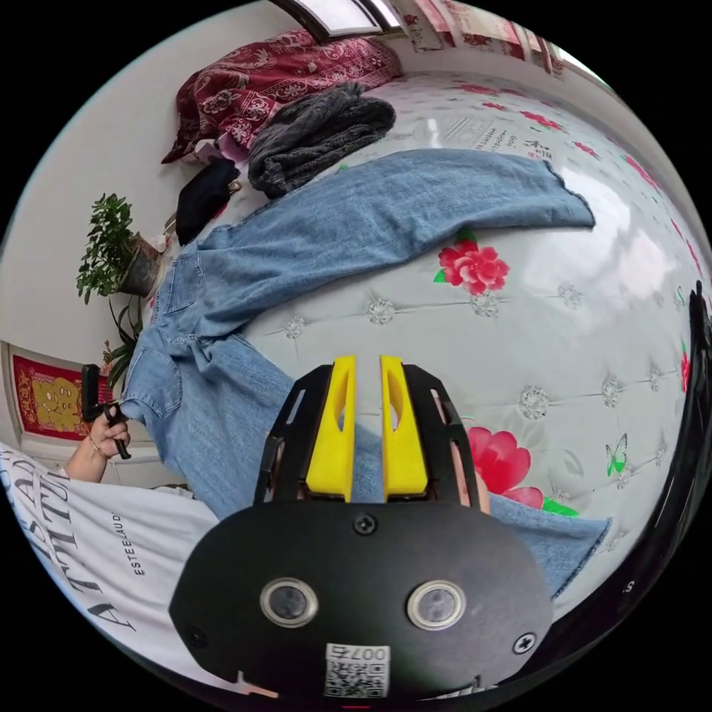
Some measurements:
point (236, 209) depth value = 53 cm
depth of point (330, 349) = 30 cm
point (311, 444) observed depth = 7 cm
